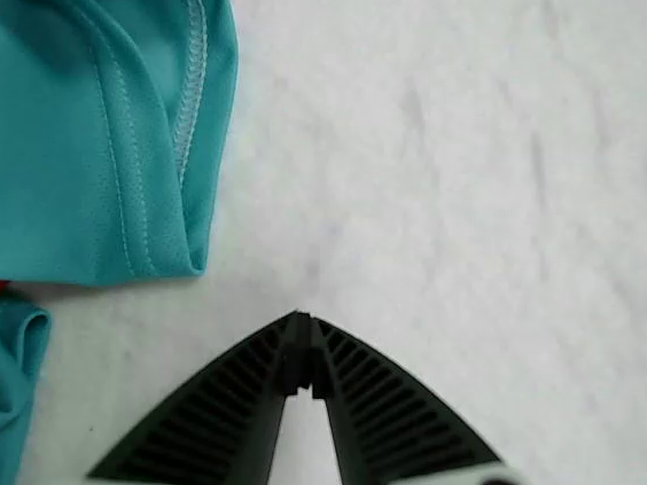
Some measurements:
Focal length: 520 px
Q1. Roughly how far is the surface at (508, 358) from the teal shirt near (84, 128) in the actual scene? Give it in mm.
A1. 132

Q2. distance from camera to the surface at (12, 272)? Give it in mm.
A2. 133

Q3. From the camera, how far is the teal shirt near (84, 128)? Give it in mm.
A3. 144

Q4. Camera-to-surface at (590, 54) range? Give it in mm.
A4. 150

